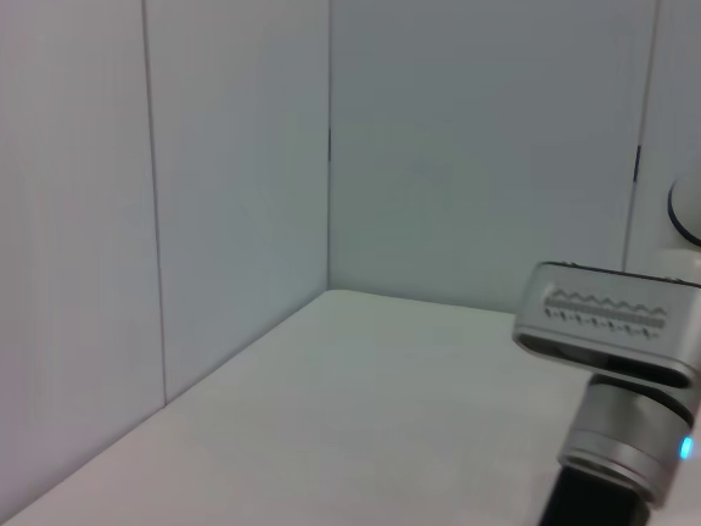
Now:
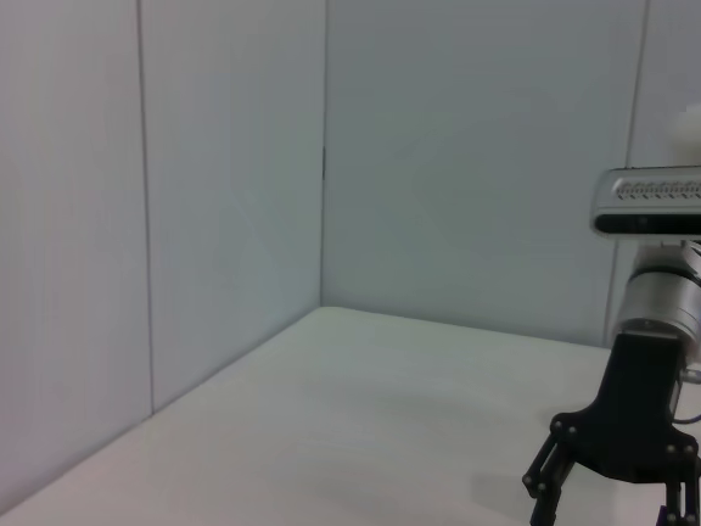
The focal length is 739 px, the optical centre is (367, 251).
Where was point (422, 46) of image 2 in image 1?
[428, 23]
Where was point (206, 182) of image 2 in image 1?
[213, 167]
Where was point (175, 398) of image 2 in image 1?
[187, 388]
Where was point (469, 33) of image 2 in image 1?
[476, 8]
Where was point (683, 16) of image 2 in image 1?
out of view
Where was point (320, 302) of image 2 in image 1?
[328, 284]
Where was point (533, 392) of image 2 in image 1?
[547, 374]
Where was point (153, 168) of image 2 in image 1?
[160, 155]
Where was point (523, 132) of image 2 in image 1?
[533, 109]
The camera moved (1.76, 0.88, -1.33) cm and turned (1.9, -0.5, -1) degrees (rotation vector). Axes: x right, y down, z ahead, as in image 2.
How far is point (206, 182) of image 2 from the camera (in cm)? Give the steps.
Same point in image 1: (213, 167)
Lens distortion: small
With the camera's turn undone = (213, 167) rotated by (-1.9, 0.5, 1) degrees = (221, 189)
Disparity in x = 221 - 206 = 15 px
Pixels from centre = 221 - 367 = -146 px
Depth = (focal length × move right - pixels from centre × move ahead) / disparity = (739 × 1.76 - (-146) × (-1.33)) / 15 = (1300.64 - 194.18) / 15 = 1106.46 / 15 = 73.8 cm
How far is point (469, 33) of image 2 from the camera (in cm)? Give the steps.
Same point in image 1: (476, 8)
Lens distortion: small
With the camera's turn undone = (476, 8) rotated by (-1.9, 0.5, 1) degrees = (485, 37)
Disparity in x = 485 - 469 = 16 px
Pixels from centre = 485 - 367 = 118 px
Depth = (focal length × move right - pixels from centre × move ahead) / disparity = (739 × 1.76 - 118 × (-1.33)) / 16 = (1300.64 - (-156.94)) / 16 = 1457.58 / 16 = 91.1 cm
